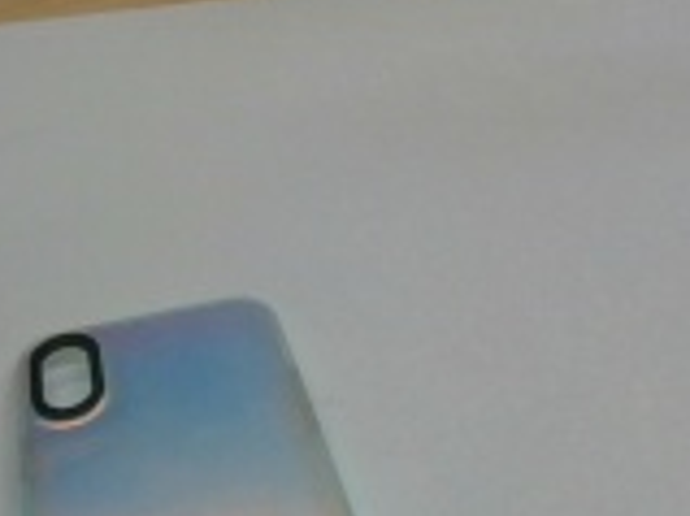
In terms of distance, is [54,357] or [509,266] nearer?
[54,357]

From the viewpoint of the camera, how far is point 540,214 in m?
0.332

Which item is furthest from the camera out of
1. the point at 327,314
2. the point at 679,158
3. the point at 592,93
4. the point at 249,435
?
the point at 592,93

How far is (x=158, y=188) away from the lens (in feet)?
1.110

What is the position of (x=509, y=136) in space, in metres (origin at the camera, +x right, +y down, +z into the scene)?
(0.065, -0.048, 0.372)

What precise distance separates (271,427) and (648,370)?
11.1 centimetres

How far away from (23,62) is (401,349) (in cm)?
23.3

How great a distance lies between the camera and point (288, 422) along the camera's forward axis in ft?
0.822

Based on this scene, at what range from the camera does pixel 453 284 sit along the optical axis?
302mm

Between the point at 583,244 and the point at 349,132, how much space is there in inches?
4.11

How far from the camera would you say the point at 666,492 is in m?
0.243

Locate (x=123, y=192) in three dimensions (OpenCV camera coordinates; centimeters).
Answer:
(-7.9, -2.3, 33.6)

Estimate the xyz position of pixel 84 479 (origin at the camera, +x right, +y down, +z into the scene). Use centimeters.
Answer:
(-6.4, 5.4, 23.3)

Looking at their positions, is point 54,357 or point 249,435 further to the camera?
point 54,357

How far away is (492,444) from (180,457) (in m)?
0.082

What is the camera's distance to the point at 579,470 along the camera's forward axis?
0.247 meters

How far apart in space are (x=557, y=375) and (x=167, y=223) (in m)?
0.140

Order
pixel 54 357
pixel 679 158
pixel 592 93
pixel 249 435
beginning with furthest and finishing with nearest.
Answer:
1. pixel 592 93
2. pixel 679 158
3. pixel 54 357
4. pixel 249 435

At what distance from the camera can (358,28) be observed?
1.460 ft

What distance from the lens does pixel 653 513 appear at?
237mm

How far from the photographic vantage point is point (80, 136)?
364 millimetres

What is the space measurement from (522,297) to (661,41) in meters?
0.205
